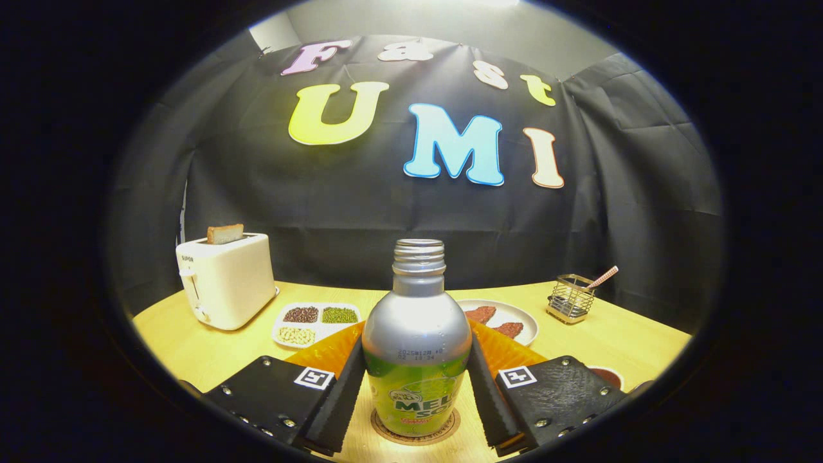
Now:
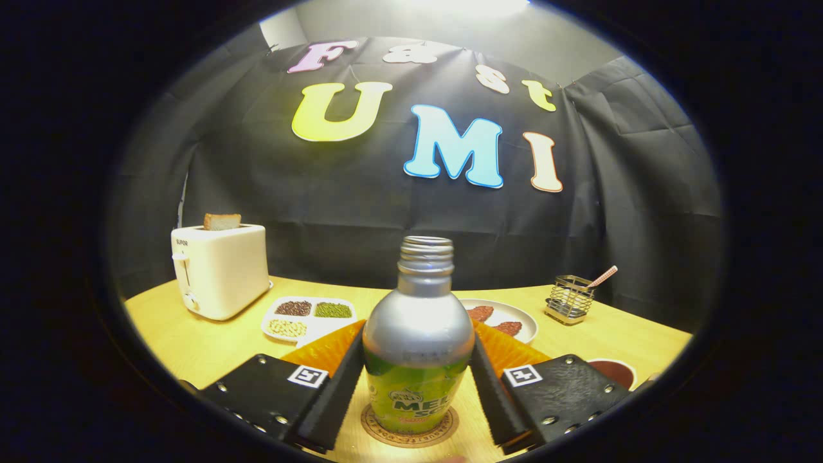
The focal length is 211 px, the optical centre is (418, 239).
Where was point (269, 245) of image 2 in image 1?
[273, 253]
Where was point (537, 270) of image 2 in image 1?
[539, 268]
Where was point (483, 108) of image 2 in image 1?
[481, 105]
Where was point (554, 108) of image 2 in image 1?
[554, 103]
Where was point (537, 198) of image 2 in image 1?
[538, 194]
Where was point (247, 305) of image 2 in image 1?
[255, 314]
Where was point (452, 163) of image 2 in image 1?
[452, 161]
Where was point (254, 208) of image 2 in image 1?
[255, 214]
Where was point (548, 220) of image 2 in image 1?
[550, 217]
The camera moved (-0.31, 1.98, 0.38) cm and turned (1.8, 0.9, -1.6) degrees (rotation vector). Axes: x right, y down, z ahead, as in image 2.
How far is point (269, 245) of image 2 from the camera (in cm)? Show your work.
In image 1: (273, 253)
Lens distortion: too large to triangulate
Depth by eye: about 46.7 cm
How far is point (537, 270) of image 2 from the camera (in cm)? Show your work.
In image 1: (539, 268)
Lens distortion: too large to triangulate
Depth by eye: about 66.4 cm
